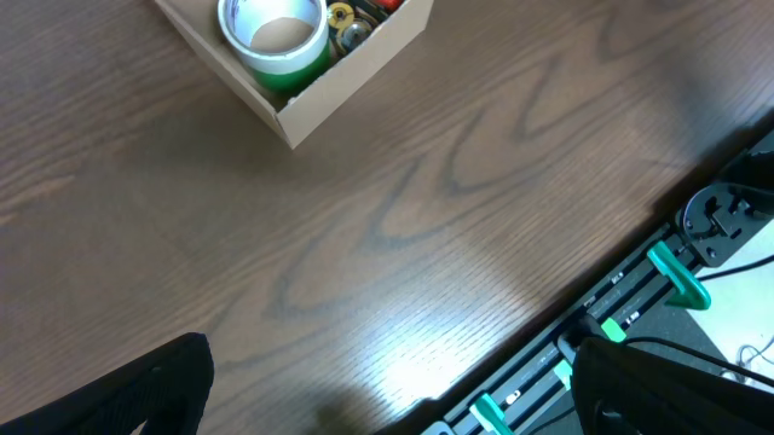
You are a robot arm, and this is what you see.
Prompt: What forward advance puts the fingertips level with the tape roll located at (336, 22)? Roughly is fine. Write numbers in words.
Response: Thirty-eight centimetres

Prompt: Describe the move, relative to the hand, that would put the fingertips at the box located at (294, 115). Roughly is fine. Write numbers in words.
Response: Left: eight centimetres, up: one centimetre, forward: twenty-six centimetres

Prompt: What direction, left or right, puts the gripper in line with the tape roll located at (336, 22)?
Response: Left

